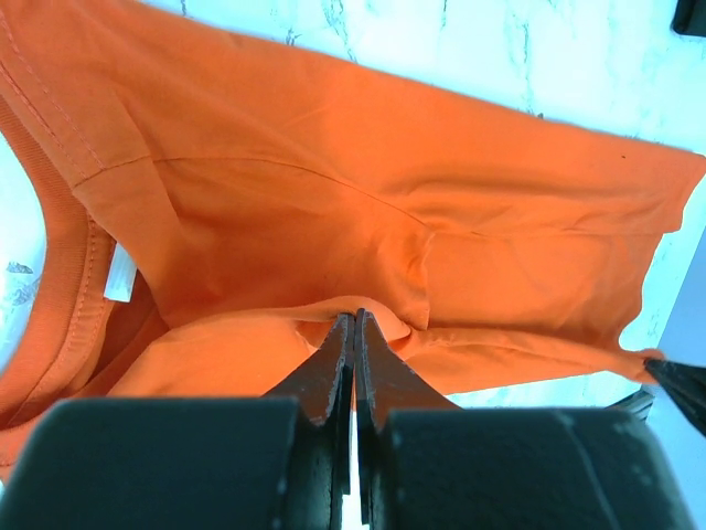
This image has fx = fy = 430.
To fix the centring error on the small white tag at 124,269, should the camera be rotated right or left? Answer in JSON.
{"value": "left"}
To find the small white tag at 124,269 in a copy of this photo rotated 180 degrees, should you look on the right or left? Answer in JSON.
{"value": "right"}
